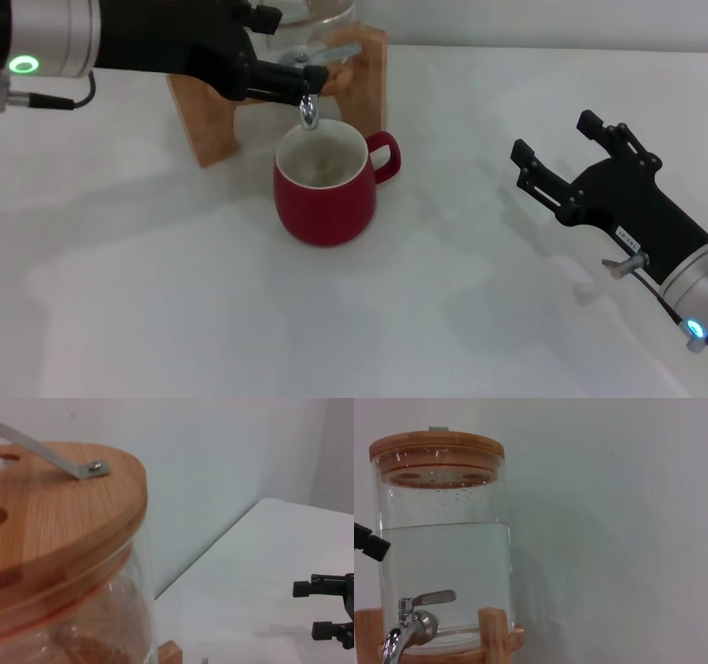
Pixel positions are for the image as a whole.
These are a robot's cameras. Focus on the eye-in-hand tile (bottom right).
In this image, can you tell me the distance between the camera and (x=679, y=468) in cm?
38.4

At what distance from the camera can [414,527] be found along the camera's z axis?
0.338 metres

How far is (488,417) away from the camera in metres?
0.526

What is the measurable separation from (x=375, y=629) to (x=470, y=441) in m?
0.237

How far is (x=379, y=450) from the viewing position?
348mm

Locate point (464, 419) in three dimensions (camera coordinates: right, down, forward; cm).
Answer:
(-11.5, -18.4, 54.9)

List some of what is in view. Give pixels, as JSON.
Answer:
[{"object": "glass dispenser", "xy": [445, 558]}]

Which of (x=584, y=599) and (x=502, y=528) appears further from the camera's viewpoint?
(x=584, y=599)

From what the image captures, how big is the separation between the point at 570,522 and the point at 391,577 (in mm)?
232

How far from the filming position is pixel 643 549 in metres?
0.408

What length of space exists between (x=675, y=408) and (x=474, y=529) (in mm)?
265

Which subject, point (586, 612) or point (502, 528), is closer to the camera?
point (502, 528)

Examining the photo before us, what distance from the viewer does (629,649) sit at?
0.423m

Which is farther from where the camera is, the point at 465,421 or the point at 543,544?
the point at 465,421

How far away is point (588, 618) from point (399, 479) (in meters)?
0.289

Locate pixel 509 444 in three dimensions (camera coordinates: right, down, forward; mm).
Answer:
(-38, -133, 507)

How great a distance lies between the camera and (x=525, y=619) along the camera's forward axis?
0.506 metres

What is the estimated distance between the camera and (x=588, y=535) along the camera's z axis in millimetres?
444
